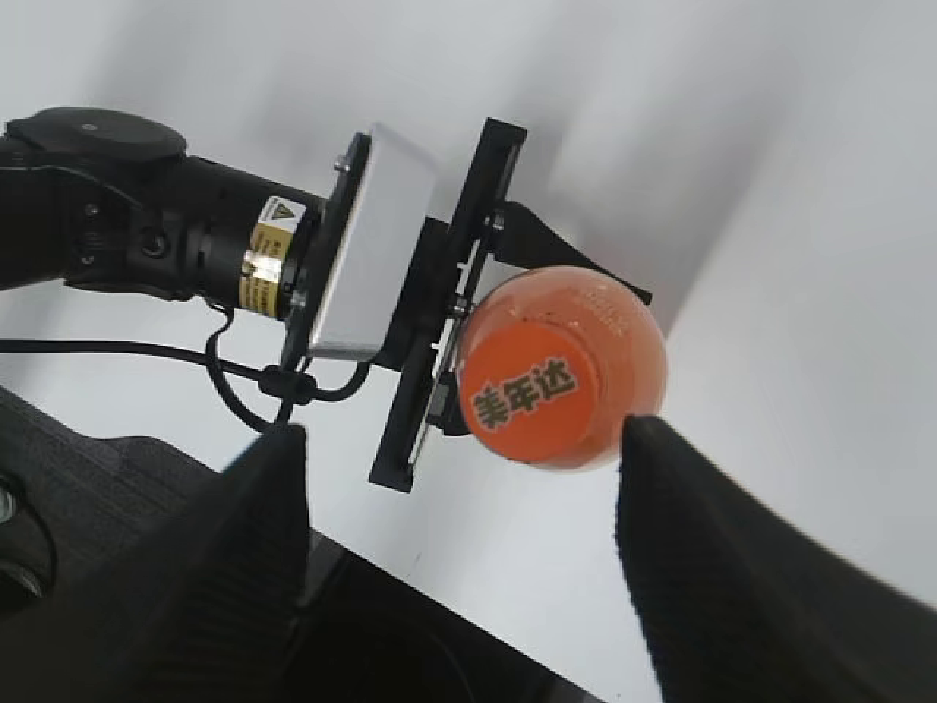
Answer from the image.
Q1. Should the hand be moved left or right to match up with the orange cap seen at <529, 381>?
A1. right

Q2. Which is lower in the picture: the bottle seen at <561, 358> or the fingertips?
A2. the fingertips

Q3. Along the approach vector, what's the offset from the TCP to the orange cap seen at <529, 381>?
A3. about 3.3 cm

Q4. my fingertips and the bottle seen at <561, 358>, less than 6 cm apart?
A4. yes

